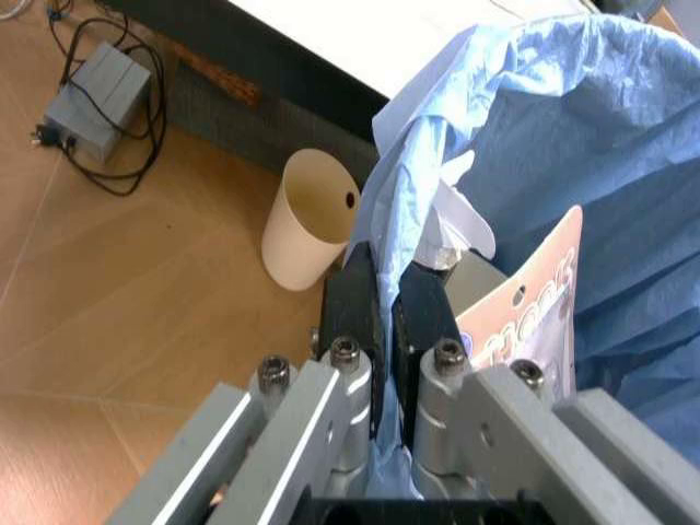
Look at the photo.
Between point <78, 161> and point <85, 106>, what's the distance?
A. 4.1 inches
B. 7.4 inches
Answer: A
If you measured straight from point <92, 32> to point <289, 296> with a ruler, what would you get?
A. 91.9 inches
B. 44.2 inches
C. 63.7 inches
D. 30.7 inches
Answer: D
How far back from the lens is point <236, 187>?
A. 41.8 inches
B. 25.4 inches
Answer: A
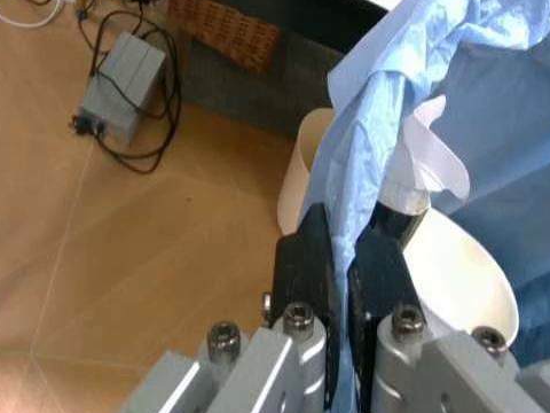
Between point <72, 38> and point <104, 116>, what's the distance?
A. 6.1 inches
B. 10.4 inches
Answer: B
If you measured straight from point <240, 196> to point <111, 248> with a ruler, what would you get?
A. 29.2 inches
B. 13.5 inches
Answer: B
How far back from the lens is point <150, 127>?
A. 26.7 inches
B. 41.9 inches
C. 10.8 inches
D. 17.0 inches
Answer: B
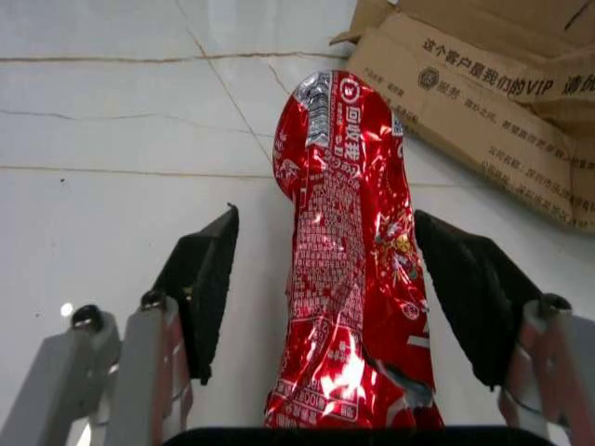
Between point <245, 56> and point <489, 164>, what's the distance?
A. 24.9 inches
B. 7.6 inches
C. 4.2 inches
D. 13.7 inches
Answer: B
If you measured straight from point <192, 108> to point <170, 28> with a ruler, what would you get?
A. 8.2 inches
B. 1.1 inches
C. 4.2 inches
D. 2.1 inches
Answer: C
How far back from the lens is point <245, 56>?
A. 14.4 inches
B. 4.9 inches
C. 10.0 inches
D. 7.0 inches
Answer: C
